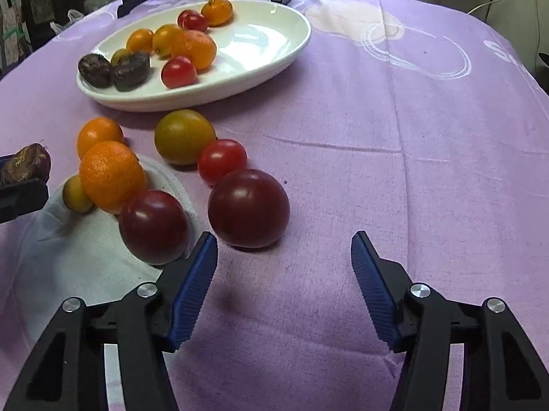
If you had to point to where the purple cloth @ x=408, y=127 isn't, would you point left or right of centre? Answer in JSON.
Answer:
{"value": "left"}
Left or right: which direction should I push the purple cloth @ x=408, y=127 to widen its gap from the photo's centre line? Answer in JSON.
Answer:
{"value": "right"}
